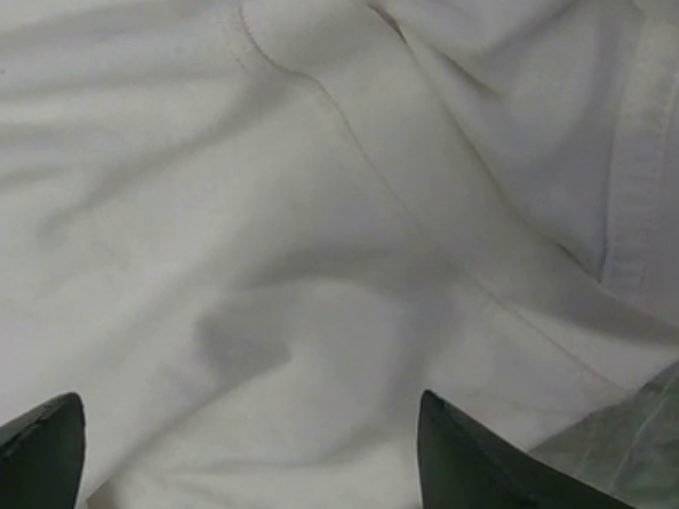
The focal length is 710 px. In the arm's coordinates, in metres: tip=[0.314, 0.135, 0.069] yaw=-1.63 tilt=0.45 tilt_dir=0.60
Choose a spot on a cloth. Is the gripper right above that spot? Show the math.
Cloth: pixel (244, 172)
Where the gripper would land: (313, 293)
Gap right in the picture ≈ -0.020 m
Gap up in the picture ≈ 0.032 m
Picture right, in the arm's axes = (cos(yaw), sin(yaw)) = (cos(-1.63), sin(-1.63)) = (-0.059, -0.998)
Picture up, in the arm's axes = (-sin(yaw), cos(yaw)) = (0.998, -0.059)
Move = gap right · picture right + gap up · picture up = -0.020 · (-0.059, -0.998) + 0.032 · (0.998, -0.059) = (0.033, 0.018) m
New position = tip + move = (0.314, 0.135) + (0.033, 0.018) = (0.347, 0.153) m
Distance to move = √(0.033² + 0.018²) = 0.038 m
Lined up (within 0.02 m)? 0.038 ≥ 0.02, so no
